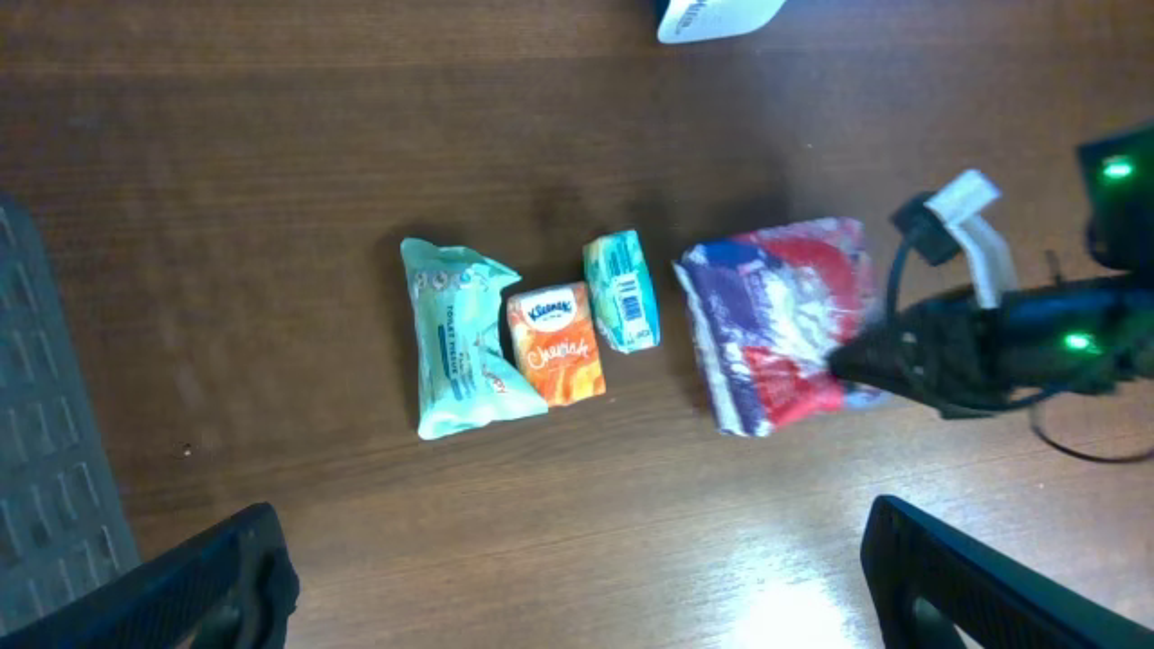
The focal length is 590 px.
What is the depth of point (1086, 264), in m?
0.502
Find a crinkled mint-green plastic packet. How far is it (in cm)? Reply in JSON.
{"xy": [478, 393], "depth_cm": 35.6}
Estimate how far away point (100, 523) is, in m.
0.327
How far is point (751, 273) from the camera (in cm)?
36.7
